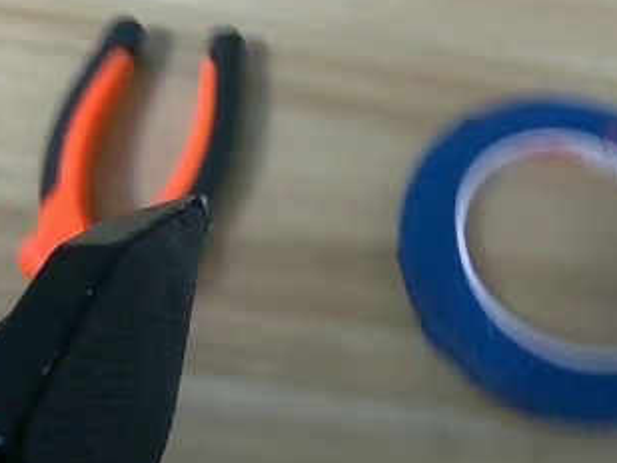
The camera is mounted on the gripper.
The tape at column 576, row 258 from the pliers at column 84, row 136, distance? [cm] Approx. 16 cm
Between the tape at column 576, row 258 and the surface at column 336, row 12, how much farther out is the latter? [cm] Approx. 5 cm
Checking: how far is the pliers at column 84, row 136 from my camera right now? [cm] Approx. 24 cm
